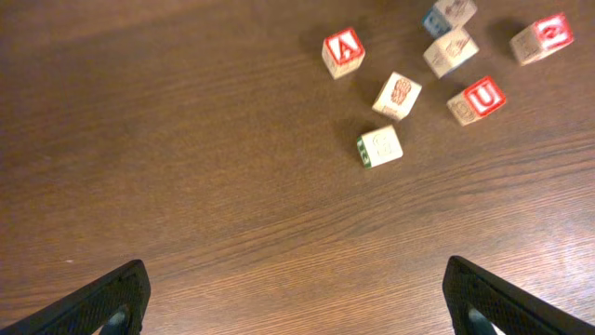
Is the point at [516, 308] more in the foreground than the point at [509, 30]? Return a boolean. Answer: true
How distant is the point at [509, 30] from the point at [516, 308]? Answer: about 35.5 centimeters
Depth reading at the point at [211, 60]? Answer: about 31.6 centimeters
Please estimate how far the point at [211, 60] lies from the point at [371, 183]. Answer: about 21.0 centimeters
